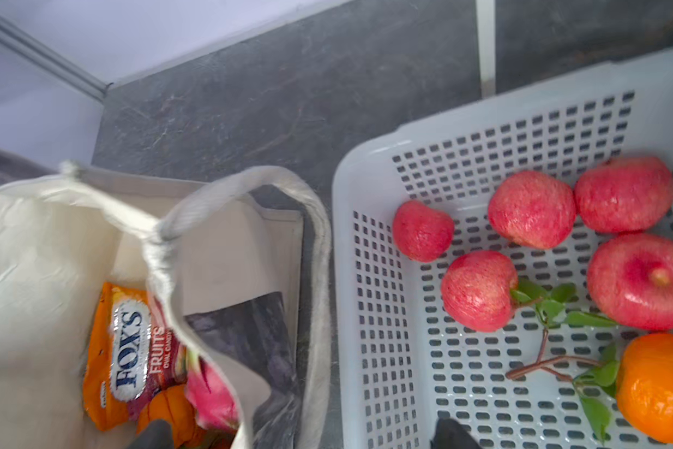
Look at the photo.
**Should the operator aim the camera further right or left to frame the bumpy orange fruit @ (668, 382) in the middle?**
right

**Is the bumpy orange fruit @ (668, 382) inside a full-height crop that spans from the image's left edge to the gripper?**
no

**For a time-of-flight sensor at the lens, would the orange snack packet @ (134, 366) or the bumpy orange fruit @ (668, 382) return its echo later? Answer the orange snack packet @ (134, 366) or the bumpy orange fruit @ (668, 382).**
the orange snack packet

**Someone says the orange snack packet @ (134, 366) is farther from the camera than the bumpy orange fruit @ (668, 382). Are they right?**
yes

